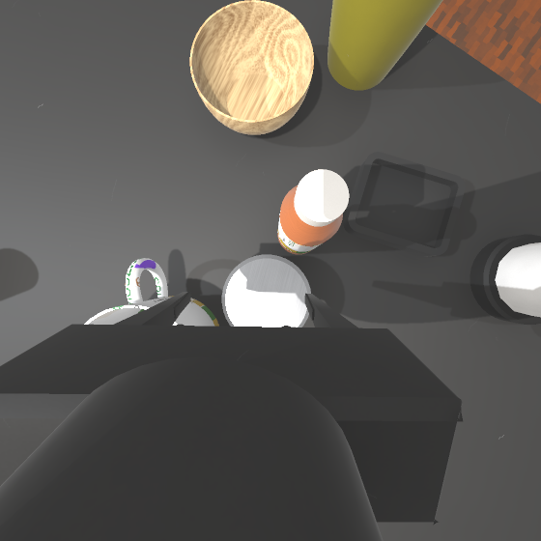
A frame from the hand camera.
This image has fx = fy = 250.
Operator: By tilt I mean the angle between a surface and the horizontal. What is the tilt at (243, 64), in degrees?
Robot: 51
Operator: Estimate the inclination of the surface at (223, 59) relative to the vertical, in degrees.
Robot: 29
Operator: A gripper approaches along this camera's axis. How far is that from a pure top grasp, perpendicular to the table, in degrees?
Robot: 1
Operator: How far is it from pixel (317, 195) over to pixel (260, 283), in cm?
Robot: 11.3
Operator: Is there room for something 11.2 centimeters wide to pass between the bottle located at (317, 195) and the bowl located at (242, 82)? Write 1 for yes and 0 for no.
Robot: 0
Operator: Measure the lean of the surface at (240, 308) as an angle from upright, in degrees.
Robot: 90
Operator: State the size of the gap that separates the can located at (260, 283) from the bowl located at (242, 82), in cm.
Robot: 11.4
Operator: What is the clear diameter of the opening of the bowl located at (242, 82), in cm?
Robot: 10.4
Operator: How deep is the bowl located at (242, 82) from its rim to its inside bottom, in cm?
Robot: 5.2
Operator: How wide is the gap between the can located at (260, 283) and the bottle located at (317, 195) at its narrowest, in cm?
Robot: 1.0
